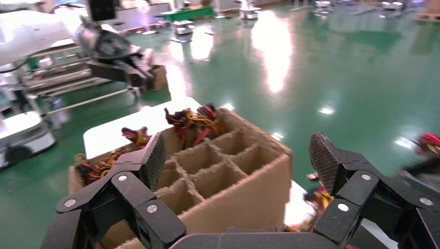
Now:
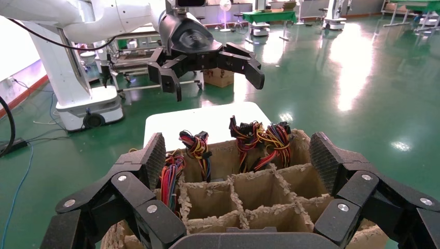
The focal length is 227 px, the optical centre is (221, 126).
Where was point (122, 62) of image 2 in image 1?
[38, 83]
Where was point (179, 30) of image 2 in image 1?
[99, 40]
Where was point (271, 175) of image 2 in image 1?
[207, 146]
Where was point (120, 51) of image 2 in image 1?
[33, 71]
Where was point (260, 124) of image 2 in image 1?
[189, 108]
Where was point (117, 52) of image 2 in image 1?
[28, 73]
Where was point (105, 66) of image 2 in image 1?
[17, 90]
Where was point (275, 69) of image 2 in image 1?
[206, 63]
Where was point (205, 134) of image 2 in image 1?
[145, 128]
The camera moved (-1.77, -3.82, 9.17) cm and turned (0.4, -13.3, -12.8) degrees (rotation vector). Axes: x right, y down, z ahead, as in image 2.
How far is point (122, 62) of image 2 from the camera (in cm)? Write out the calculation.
In image 1: (38, 83)
Lens distortion: small
With the camera's turn undone = (38, 83) rotated by (-0.4, 13.3, 12.8) degrees = (124, 61)
Parallax in x = 124 - 122 = 2 px, too small to triangulate
Depth by eye ≈ 305.1 cm
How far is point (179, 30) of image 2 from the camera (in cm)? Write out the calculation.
In image 1: (99, 40)
Lens distortion: small
With the camera's turn undone = (99, 40) rotated by (-0.4, 13.3, 12.8) degrees = (180, 31)
Parallax in x = 180 - 179 = 1 px, too small to triangulate
Depth by eye ≈ 34.6 cm
